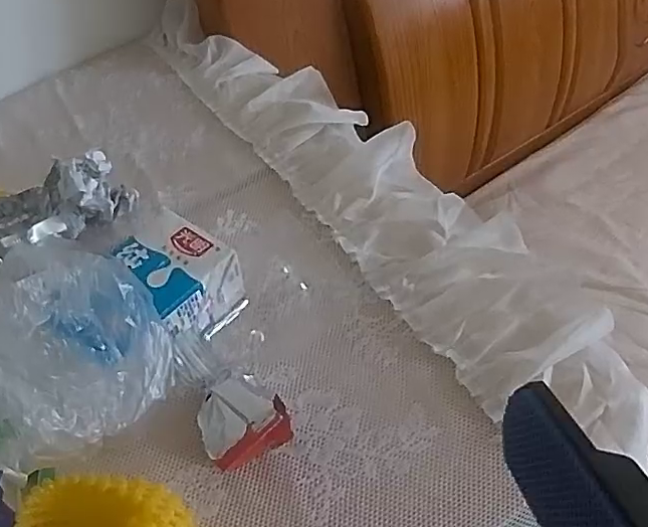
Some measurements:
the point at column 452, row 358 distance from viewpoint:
34.2 centimetres
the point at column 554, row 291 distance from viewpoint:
34.9 centimetres
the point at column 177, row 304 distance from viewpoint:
33.5 centimetres
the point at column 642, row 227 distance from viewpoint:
80.9 centimetres
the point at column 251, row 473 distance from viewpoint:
30.7 centimetres
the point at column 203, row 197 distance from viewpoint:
44.5 centimetres
